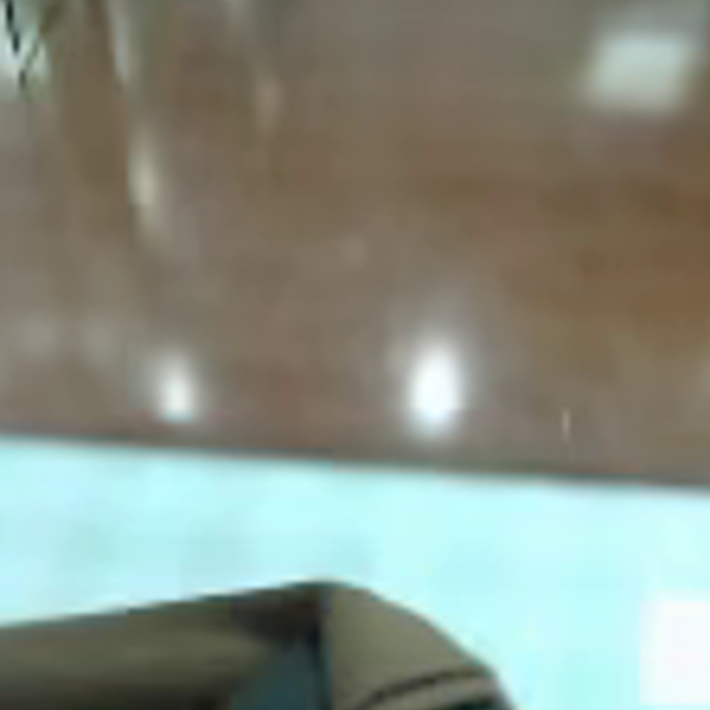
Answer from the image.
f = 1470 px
How far back from the lens is the spot at pixel [60, 540]? Measure in inches.

35.4 in

From where this photo was taken, how far away is the spot at pixel [355, 521]? Measure in inches.

35.8 in

how far away is the spot at pixel [425, 546] from the camera in this shot
Measure in inches.

35.2 in

how far the spot at pixel [355, 521] from the spot at pixel [425, 546]
Measure in inches.

1.9 in

Estimate the distance between the camera and the spot at pixel [361, 546]. Measure in inches.

35.2 in

